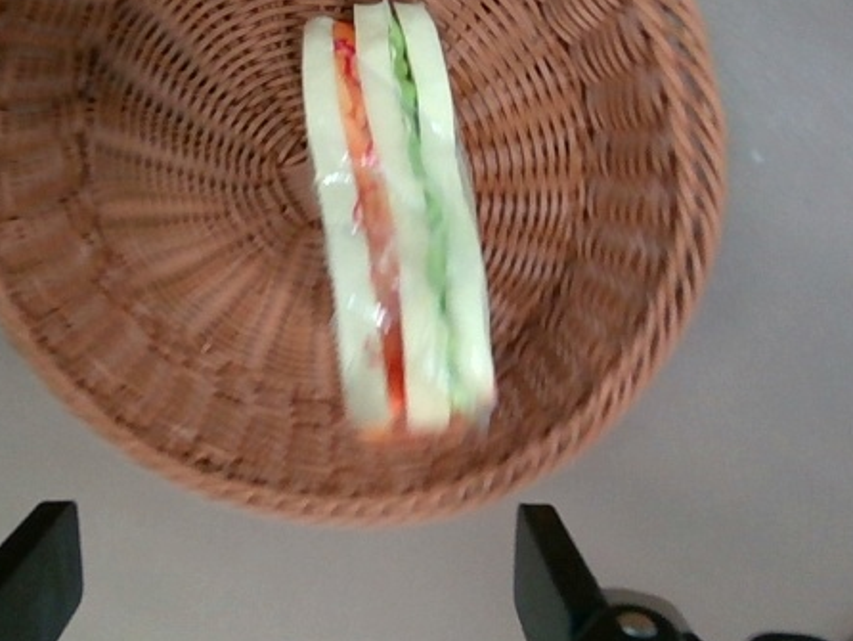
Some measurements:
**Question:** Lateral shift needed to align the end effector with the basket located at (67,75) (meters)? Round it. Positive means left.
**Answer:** 0.11

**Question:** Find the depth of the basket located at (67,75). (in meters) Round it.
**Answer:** 0.30

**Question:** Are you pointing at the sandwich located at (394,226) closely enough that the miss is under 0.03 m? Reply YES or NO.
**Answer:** NO.

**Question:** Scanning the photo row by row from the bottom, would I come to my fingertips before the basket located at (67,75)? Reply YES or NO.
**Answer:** YES.

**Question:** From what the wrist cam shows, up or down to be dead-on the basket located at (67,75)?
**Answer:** up

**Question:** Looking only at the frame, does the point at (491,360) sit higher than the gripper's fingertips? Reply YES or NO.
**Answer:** YES.

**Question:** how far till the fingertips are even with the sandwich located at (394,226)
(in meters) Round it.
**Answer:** 0.08

